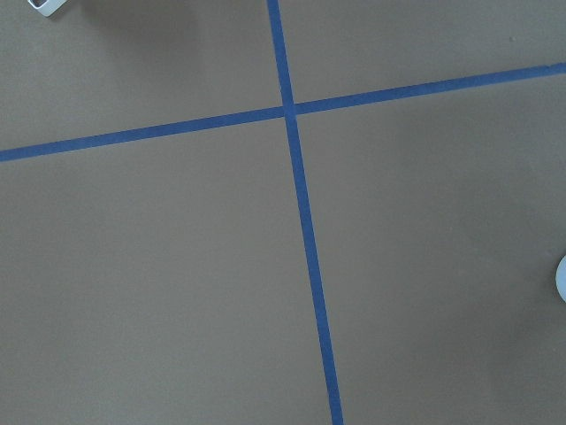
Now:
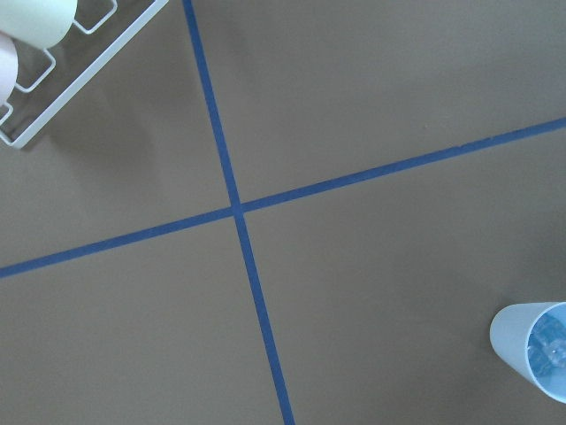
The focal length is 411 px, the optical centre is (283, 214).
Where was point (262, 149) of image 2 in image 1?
[324, 44]
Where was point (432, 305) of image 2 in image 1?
[496, 238]
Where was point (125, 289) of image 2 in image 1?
[156, 185]
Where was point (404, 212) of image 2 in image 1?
[477, 133]
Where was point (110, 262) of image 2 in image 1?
[143, 154]
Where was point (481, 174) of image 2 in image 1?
out of view
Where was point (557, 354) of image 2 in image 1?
out of view
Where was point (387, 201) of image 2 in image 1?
[460, 118]
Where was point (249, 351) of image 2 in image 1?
[289, 266]
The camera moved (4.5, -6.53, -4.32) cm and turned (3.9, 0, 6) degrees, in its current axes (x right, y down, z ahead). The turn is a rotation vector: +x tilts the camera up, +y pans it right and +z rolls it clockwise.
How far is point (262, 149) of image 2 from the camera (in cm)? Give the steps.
In image 1: (324, 44)
Lens distortion: small
With the camera's turn undone = (324, 44) rotated by (-3.9, 0, -6) degrees = (307, 73)
Shift in y = 73 - 149 = -76 px
Pixels from centre = 73 - 214 = -141 px
Depth = (focal length · move down - pixels from centre · move ahead) / shift = (411 · (-6.53) - (-141) · (-4.32)) / (-76) = (-2683.83 - 609.12) / (-76) = -3292.95 / (-76) = 43.3 cm
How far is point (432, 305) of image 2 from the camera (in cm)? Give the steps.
In image 1: (496, 238)
Lens distortion: small
With the camera's turn undone = (496, 238) rotated by (-3.9, 0, -6) degrees = (500, 244)
Shift in x = 500 - 432 = 68 px
Pixels from centre = 500 - 283 = 217 px
Depth = (focal length · move right - pixels from centre · move ahead) / shift = (411 · 4.5 - 217 · (-4.32)) / 68 = (1849.5 - (-937.44)) / 68 = 2786.94 / 68 = 41.0 cm
